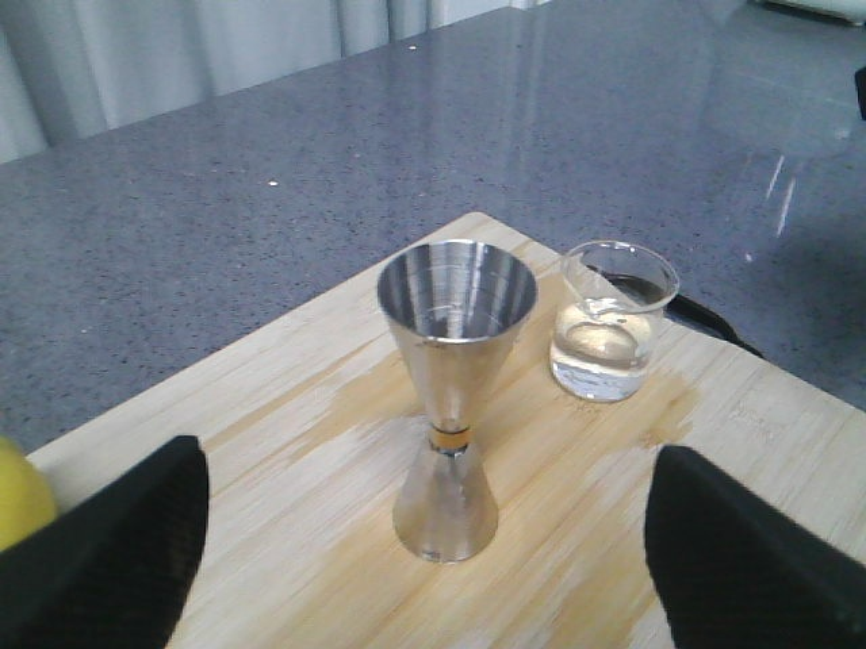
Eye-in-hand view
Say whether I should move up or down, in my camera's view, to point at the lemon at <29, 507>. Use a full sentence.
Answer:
Pointing the TCP at the lemon at <29, 507> means moving it in the image down.
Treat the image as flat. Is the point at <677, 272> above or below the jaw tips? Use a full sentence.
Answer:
The point at <677, 272> appears above the jaw tips in the image.
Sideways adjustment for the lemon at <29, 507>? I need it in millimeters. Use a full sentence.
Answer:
Compared with the fingertips, the lemon at <29, 507> sits off to the side by 129 mm left.
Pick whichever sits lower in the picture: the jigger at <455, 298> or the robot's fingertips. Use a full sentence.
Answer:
The robot's fingertips are lower in the picture.
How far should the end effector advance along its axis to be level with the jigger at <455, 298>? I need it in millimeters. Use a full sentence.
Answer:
The approach-axis offset between the TCP and the jigger at <455, 298> is 109 mm.
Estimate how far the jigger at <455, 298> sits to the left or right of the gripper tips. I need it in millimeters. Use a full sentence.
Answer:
Lining my fingers up with the jigger at <455, 298> takes a sideways move of 9 mm right.
